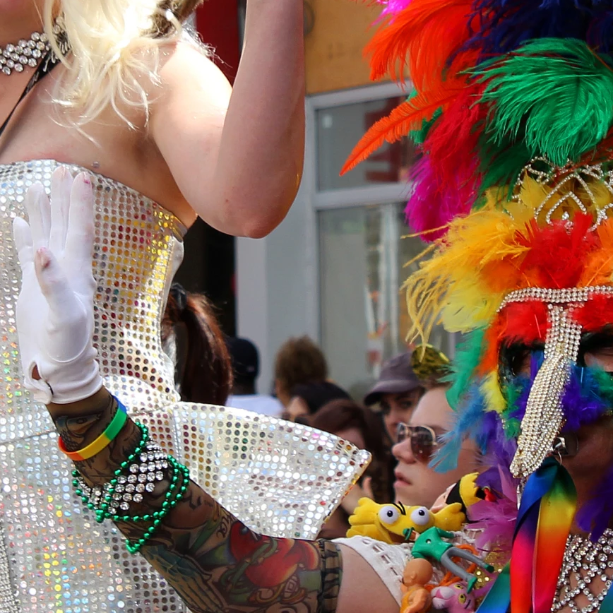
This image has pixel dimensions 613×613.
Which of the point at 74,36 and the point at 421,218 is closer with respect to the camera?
the point at 74,36

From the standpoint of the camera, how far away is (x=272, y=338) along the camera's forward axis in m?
10.2

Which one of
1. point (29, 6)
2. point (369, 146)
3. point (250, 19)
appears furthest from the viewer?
point (369, 146)

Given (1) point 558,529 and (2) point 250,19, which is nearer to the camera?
(2) point 250,19

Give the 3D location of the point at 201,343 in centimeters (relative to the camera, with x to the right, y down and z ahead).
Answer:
(-20, 7, 352)

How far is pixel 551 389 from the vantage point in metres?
2.44

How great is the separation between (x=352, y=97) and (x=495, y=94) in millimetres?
7028

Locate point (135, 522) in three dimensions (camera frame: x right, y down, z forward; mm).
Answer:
(-185, 233, 2044)

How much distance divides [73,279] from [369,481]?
2.99 metres

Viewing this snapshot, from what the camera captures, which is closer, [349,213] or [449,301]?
[449,301]

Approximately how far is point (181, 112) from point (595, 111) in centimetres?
56

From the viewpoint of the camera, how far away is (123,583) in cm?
216

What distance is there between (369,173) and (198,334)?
631 cm

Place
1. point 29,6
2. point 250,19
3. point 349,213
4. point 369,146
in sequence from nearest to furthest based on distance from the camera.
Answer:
point 250,19, point 29,6, point 369,146, point 349,213

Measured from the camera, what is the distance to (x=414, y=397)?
5.61 metres

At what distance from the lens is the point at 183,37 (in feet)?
7.74

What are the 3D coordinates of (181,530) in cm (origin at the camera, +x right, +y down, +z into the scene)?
(-14, 24, 207)

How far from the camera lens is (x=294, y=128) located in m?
2.00

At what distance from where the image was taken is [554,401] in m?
2.44

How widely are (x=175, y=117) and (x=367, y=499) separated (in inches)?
36.4

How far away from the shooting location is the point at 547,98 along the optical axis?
2438 millimetres

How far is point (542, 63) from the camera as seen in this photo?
2479mm

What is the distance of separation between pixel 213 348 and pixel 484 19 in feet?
3.75
